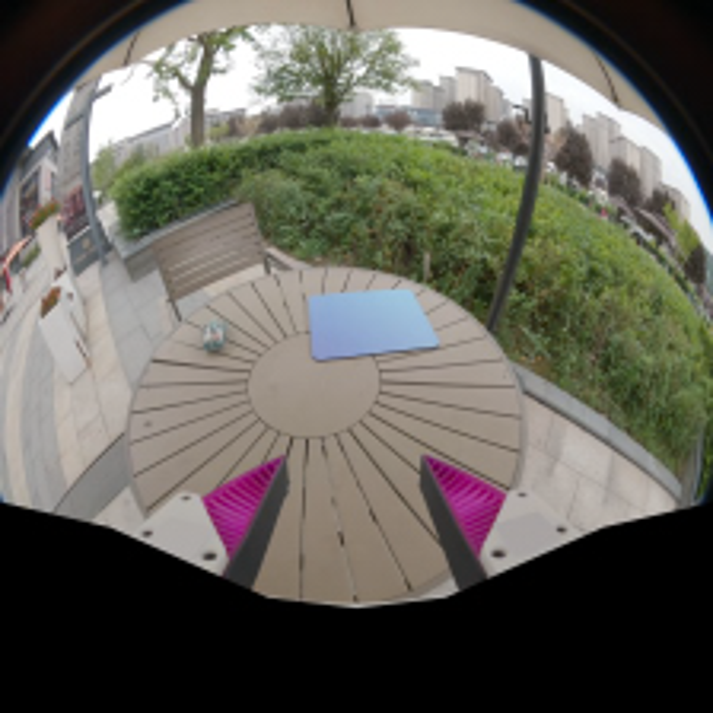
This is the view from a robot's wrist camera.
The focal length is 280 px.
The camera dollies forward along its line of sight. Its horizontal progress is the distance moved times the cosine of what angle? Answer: ~47 deg.
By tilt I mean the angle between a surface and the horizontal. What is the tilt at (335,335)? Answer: ~1 deg.
